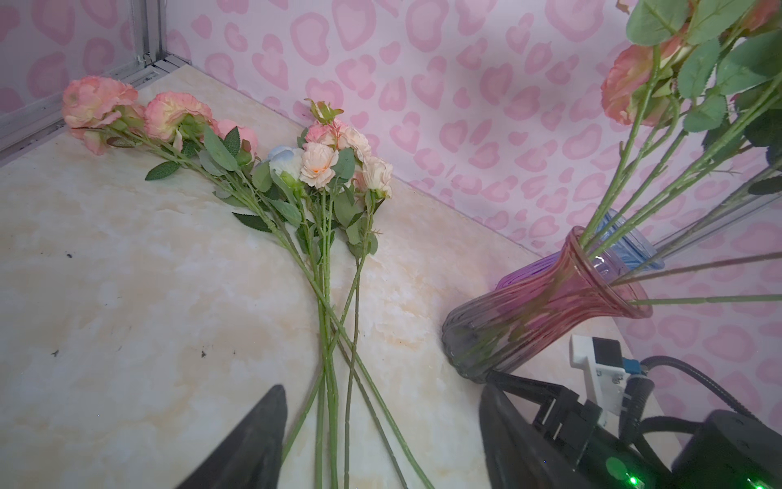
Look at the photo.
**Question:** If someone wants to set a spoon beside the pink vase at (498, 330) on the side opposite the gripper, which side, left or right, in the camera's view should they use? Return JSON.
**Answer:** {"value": "right"}

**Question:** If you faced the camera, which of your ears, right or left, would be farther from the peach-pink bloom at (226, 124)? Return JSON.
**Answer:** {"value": "left"}

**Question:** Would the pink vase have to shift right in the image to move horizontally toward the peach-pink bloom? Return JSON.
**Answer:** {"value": "no"}

